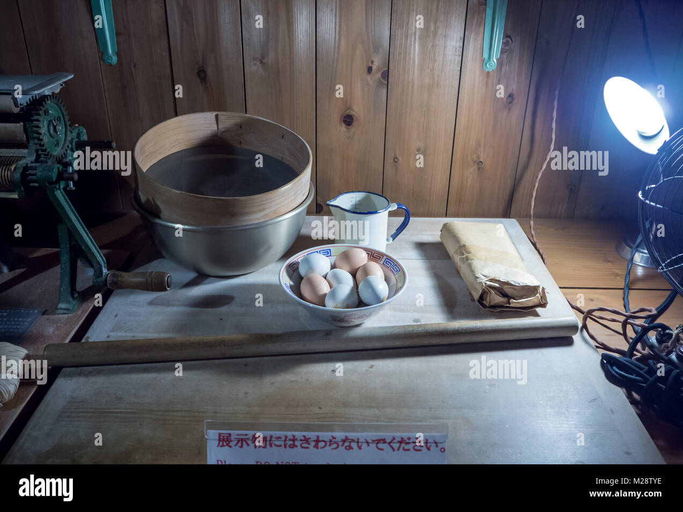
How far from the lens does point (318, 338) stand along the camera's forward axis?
818mm

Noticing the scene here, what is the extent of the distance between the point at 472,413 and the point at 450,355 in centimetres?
13

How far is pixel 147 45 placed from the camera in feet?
3.80

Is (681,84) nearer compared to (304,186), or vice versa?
(304,186)

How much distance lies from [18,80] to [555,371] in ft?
3.43

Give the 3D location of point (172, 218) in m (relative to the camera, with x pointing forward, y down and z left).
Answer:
(0.91, -0.07, 0.30)

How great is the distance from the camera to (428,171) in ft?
4.31

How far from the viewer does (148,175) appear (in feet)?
3.10

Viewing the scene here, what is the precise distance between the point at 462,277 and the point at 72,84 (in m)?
1.00

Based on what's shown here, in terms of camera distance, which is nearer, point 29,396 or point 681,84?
point 29,396

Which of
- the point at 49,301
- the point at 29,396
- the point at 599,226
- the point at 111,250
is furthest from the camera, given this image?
the point at 599,226

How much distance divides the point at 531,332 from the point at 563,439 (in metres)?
0.21

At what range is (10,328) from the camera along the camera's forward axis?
87 cm

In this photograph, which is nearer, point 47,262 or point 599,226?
point 47,262

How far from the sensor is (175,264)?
102 cm

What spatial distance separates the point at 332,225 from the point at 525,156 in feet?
1.72

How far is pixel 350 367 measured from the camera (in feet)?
2.64

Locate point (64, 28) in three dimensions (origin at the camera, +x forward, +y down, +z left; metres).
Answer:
(1.13, -0.51, 0.62)

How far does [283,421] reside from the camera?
0.70 meters

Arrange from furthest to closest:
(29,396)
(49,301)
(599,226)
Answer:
(599,226) → (49,301) → (29,396)

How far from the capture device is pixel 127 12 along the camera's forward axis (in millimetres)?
1125

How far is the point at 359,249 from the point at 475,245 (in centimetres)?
26

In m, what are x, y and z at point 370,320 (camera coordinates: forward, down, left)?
(0.90, 0.11, -0.05)
